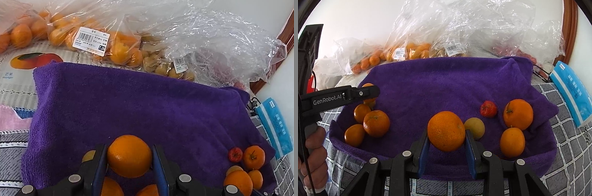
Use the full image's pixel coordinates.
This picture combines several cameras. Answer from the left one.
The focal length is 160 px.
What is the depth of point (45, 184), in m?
0.086
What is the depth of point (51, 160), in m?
0.100
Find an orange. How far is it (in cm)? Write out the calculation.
Pixel: (129, 156)
Opposite edges: (116, 173), (143, 140)
Apparent size = sqrt((143 - 116)^2 + (173 - 140)^2) = 43 px
Physical size: about 3.0 cm
Distance = focal length * physical size / apparent size = 160 * 3.0 / 43 = 11.2 cm
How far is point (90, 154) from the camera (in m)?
0.123
